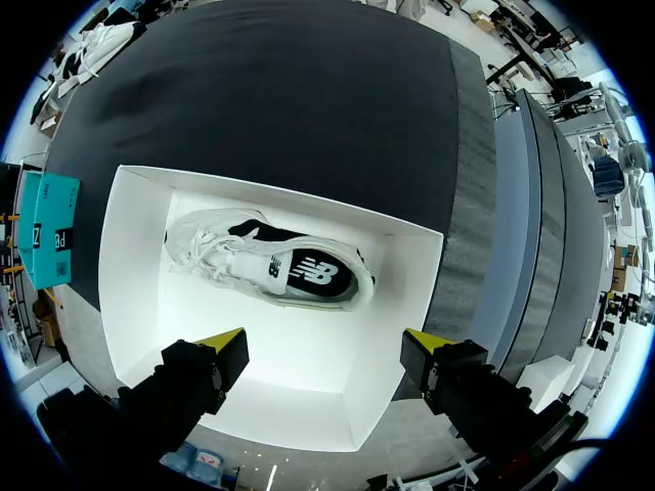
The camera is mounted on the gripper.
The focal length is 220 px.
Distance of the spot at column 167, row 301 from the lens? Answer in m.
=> 0.300
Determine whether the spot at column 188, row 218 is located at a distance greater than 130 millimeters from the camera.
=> yes
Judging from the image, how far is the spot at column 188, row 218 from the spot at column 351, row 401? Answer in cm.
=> 37.2
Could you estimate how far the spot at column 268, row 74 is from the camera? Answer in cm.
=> 29.3
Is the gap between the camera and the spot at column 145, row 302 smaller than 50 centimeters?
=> yes
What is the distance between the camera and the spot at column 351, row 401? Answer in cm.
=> 28.7
